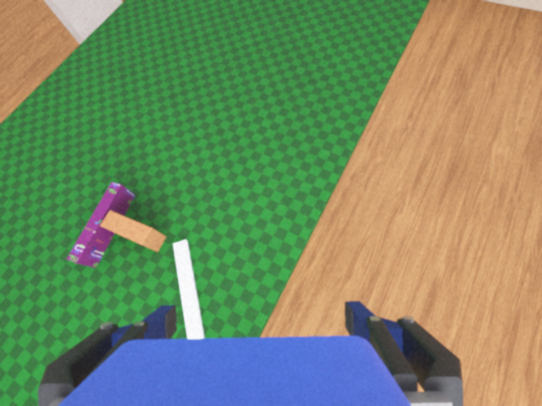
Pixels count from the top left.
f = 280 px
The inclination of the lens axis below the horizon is 66 deg.
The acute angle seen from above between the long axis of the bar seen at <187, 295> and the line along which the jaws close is 75 deg.
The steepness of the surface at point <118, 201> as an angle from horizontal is 90 deg.
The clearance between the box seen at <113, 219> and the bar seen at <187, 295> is 2 cm.
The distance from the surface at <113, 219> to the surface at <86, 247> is 5 cm.
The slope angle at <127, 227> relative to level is 0 deg.
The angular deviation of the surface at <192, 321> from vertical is 90 deg.
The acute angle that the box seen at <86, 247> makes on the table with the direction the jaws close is 70 deg.
